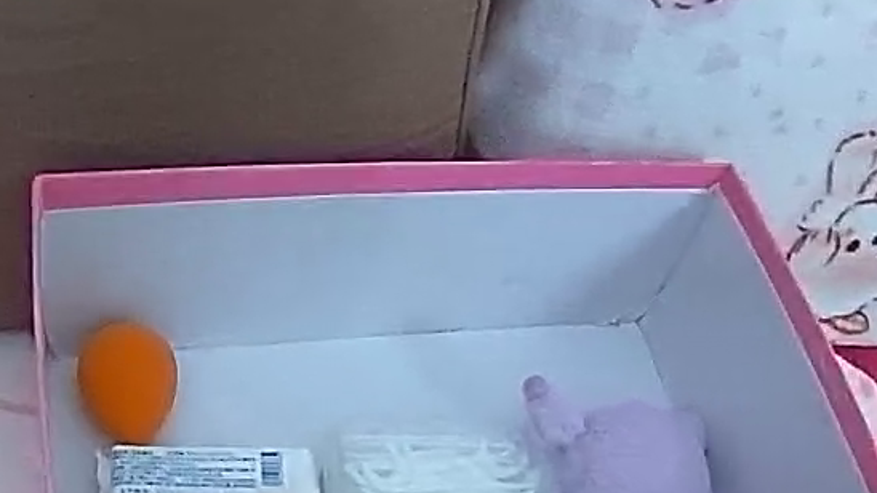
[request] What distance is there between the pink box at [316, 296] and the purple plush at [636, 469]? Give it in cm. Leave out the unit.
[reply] 15.0
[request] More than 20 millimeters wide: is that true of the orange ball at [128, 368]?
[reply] yes
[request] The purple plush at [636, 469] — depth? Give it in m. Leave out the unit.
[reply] 0.461
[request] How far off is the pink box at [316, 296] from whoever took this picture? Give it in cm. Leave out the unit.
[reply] 50.0
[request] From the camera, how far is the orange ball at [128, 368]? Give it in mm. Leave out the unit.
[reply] 459
